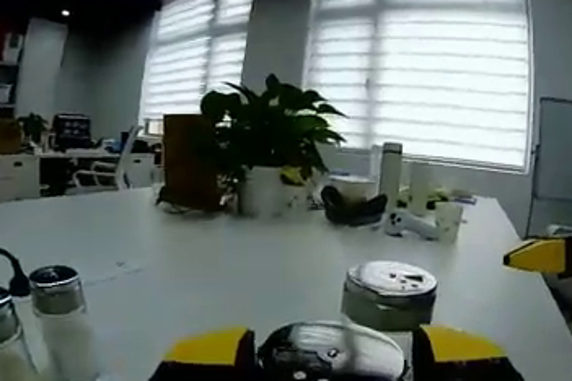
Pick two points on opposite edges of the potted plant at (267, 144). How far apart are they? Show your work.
Actual span ≈ 30.2 cm
Opposite edges: (215, 160), (329, 126)
Apparent span = sqrt((329 - 215)^2 + (160 - 126)^2) = 119 px
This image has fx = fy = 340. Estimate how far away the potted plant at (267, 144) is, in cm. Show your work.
Distance = focal length * actual span / apparent span = 340 * 30.2 / 119 = 86.3 cm
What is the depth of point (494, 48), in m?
2.05
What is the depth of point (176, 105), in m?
3.37
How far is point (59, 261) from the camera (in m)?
0.37
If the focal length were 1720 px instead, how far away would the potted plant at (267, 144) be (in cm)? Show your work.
Distance = focal length * actual span / apparent span = 1720 * 30.2 / 119 = 436.5 cm
